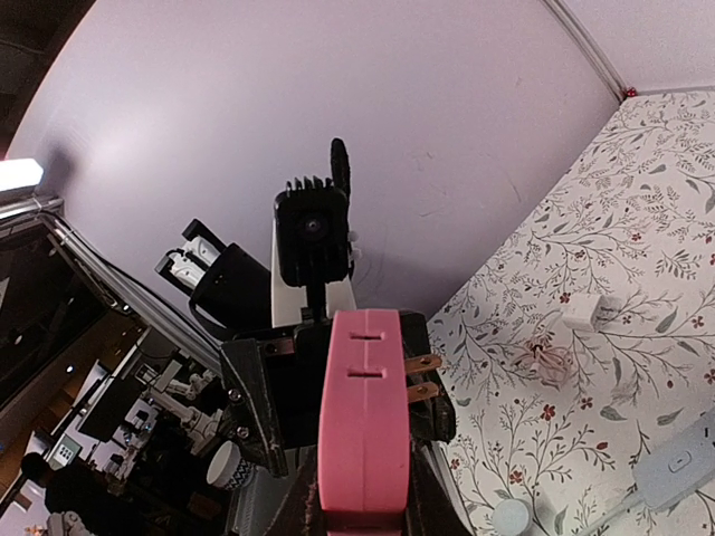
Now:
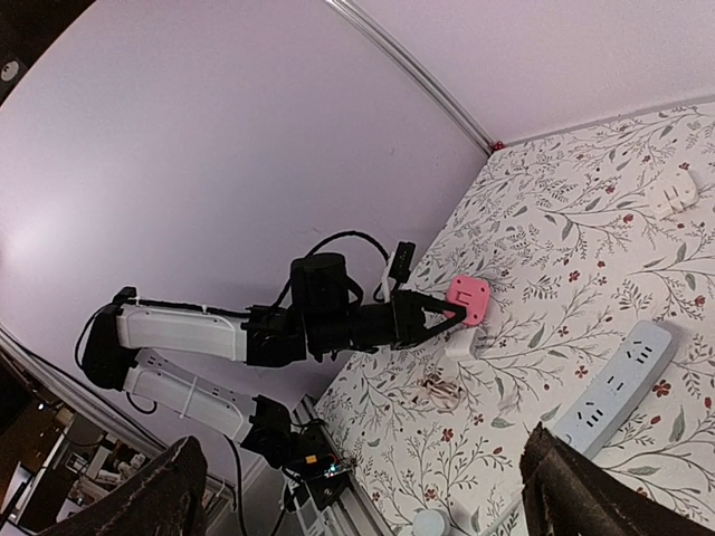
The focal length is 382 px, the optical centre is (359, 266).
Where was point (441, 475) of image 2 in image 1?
[533, 457]
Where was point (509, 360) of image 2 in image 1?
[632, 341]
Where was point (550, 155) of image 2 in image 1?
[693, 113]
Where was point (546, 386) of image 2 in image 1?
[670, 383]
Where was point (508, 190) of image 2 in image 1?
[644, 143]
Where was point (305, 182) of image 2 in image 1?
[422, 102]
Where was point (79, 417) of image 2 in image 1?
[154, 330]
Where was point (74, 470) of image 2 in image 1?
[143, 381]
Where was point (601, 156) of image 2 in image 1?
out of view
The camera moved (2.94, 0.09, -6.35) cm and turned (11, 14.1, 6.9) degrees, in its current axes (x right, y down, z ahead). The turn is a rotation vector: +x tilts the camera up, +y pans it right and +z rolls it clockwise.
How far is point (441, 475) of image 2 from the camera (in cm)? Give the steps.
Match in image 1: (533, 457)
Lens distortion: too large to triangulate
Depth by eye ≈ 38.6 cm
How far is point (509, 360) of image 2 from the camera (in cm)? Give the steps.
Match in image 1: (632, 341)
Lens distortion: too large to triangulate
Depth by eye ≈ 42.7 cm
